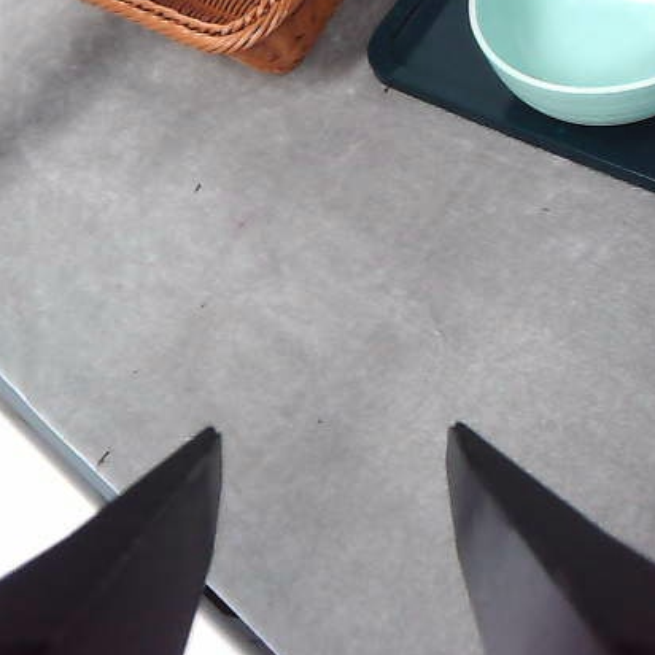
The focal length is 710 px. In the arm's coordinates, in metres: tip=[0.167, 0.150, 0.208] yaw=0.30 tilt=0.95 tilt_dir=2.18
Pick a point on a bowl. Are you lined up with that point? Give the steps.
Bowl: at (620, 2)
Spot straight below the gripper: (522, 581)
Offset right in the picture ≈ 0.084 m
Offset up in the picture ≈ 0.261 m
Picture right, in the arm's axes = (cos(yaw), sin(yaw)) = (cos(0.30), sin(0.30)) = (0.955, 0.296)
Picture up, in the arm's axes = (-sin(yaw), cos(yaw)) = (-0.296, 0.955)
Move = offset right * picture right + offset up * picture up = 0.084 * (0.955, 0.296) + 0.261 * (-0.296, 0.955) = (0.003, 0.274) m
Goal = tip + move = (0.167, 0.150) + (0.003, 0.274) = (0.170, 0.424) m
Length of the move = sqrt(0.003^2 + 0.274^2) = 0.274 m
Lined up (within 0.02 m)? 0.274 >= 0.02, so no
